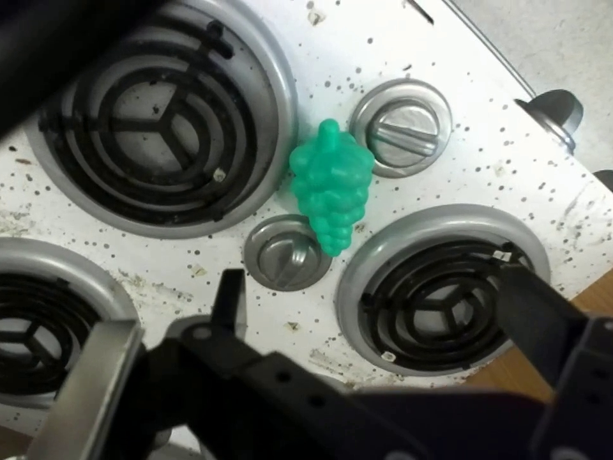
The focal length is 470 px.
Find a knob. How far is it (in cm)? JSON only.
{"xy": [400, 120], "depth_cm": 22.7}
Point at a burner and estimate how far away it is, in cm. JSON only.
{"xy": [167, 131], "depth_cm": 23.0}
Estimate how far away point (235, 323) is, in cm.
12.5
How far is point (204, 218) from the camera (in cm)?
24.8
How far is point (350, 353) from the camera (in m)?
0.318
